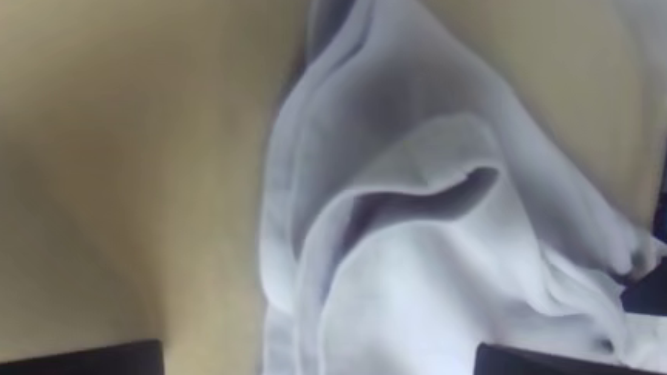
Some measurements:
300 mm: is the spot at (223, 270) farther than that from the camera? No.
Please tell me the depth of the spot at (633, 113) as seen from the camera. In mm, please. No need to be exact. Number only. 494
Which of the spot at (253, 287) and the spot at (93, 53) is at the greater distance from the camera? spot at (253, 287)
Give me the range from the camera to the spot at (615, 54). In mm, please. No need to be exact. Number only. 444
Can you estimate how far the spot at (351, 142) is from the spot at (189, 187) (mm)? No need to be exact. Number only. 48
